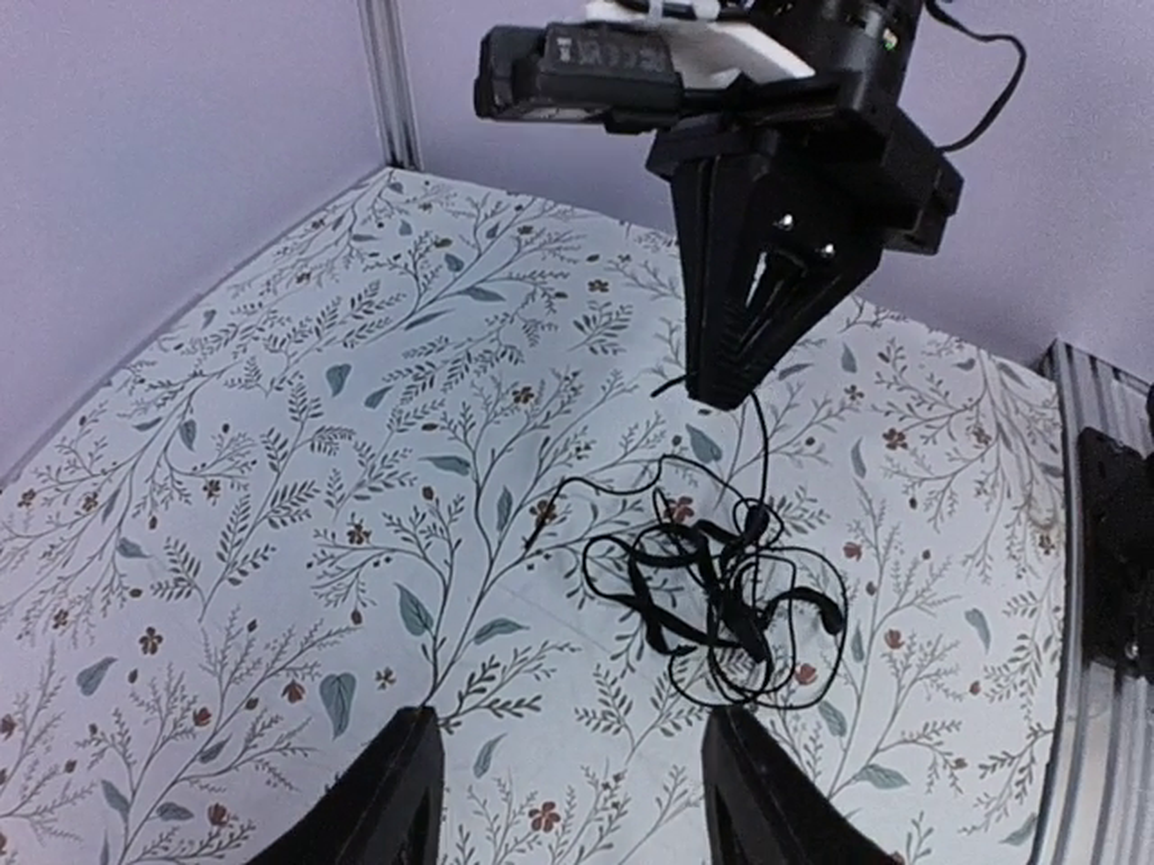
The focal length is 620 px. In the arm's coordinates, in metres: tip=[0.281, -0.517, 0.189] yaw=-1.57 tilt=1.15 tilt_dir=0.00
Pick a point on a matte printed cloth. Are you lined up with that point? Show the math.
Matte printed cloth: pixel (262, 550)
Going straight down, the gripper lands at: (568, 814)
Error right in the picture ≈ -0.178 m
Error up in the picture ≈ 0.130 m
Picture right, in the arm's axes = (cos(yaw), sin(yaw)) = (cos(-1.57), sin(-1.57)) = (0.001, -1.000)
Picture up, in the arm's axes = (-sin(yaw), cos(yaw)) = (1.000, 0.001)
Move = error right · picture right + error up · picture up = -0.178 · (0.001, -1.000) + 0.130 · (1.000, 0.001) = (0.130, 0.178) m
New position = tip + move = (0.281, -0.517) + (0.130, 0.178) = (0.411, -0.339) m
Distance to move = √(0.130² + 0.178²) = 0.220 m
Lined up (within 0.02 m)? 0.220 ≥ 0.02, so no
